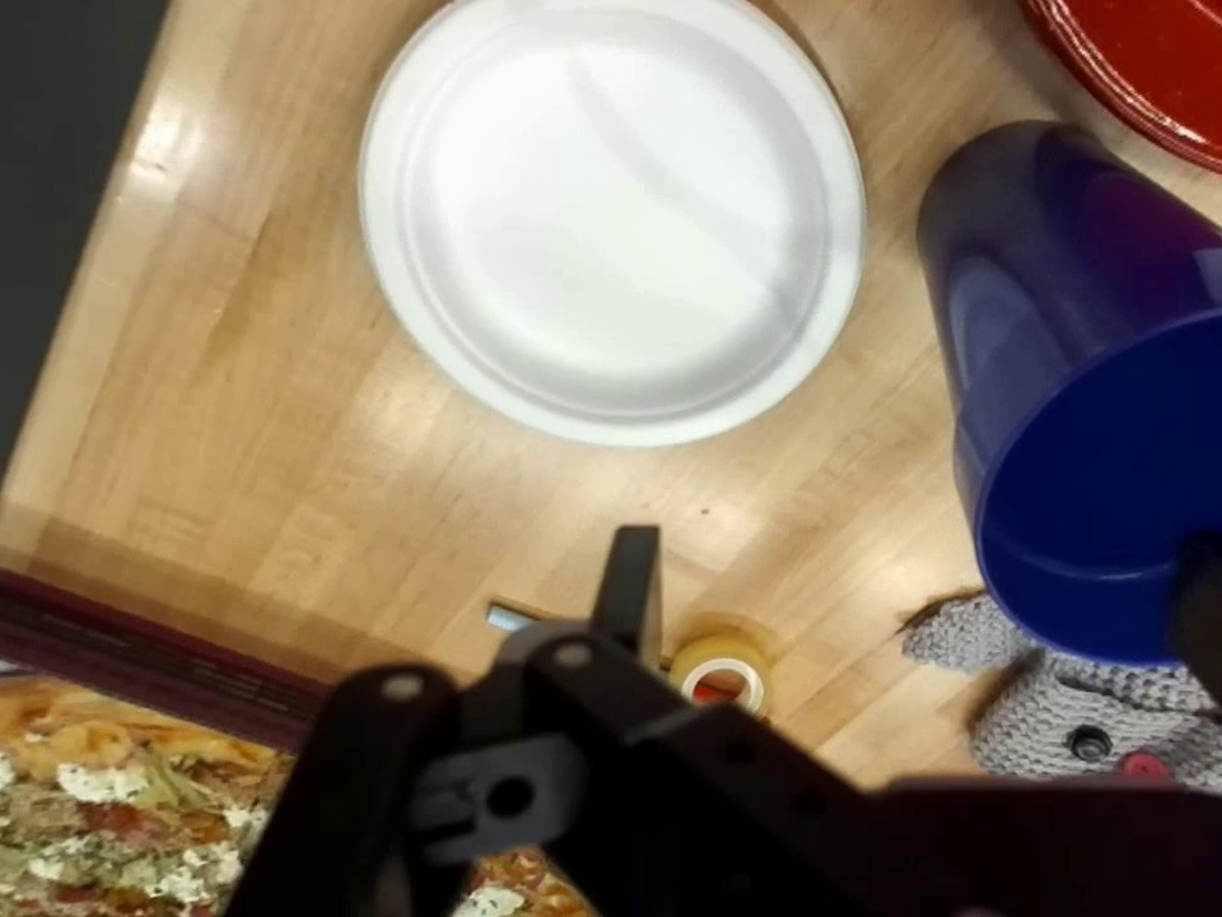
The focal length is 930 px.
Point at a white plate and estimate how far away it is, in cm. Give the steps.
Position in the image: (612, 189)
Endpoints: (363, 222), (863, 222)
Span in the image = 863 - 363 = 500 px
Physical span: about 15.3 cm
Depth = focal length * physical span / span in the image = 930 * 15.3 / 500 = 28.5 cm
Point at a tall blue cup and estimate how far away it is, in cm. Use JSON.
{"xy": [1189, 399], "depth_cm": 22.6}
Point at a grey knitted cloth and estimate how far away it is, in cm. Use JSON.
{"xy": [1059, 696], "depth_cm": 40.2}
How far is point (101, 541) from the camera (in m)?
0.386
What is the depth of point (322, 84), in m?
0.280
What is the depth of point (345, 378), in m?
0.339
